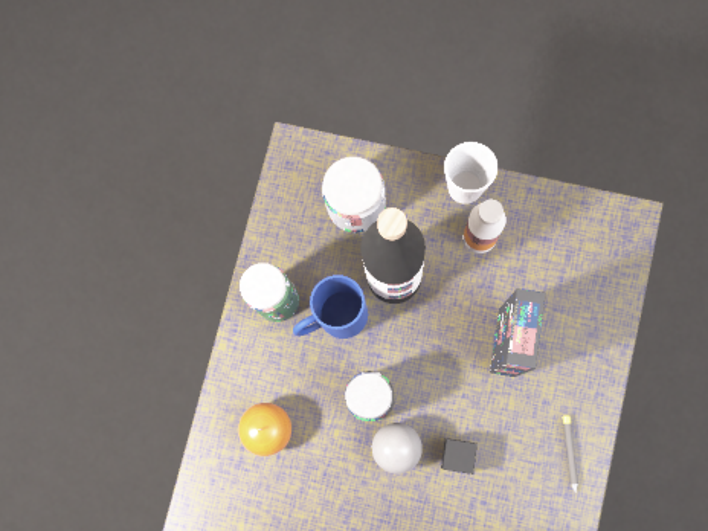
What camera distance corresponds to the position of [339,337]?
104.6 cm

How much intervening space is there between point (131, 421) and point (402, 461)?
108.4cm

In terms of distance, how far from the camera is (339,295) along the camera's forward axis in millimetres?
1062

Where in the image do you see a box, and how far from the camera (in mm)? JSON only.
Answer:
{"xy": [518, 333], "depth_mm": 874}

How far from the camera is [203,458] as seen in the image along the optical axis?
1030mm

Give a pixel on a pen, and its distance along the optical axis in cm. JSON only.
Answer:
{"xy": [569, 452], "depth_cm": 99.3}

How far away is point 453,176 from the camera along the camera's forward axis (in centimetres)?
108.3

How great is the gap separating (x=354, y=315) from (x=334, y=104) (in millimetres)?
1042

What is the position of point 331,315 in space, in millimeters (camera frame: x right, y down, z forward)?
(-32, 70, 1056)

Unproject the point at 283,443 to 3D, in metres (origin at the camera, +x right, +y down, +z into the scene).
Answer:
(-0.095, 0.236, 0.981)

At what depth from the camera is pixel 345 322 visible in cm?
105.3

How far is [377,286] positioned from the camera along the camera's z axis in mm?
953

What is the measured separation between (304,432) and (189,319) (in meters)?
0.92

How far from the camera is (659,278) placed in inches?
71.98

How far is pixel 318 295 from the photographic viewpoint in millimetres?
989

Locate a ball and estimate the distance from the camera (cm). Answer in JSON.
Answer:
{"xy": [397, 447], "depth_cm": 95.2}

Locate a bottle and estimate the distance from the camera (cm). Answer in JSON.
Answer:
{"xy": [392, 257], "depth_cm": 84.1}

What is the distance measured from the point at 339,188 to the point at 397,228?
0.24 metres
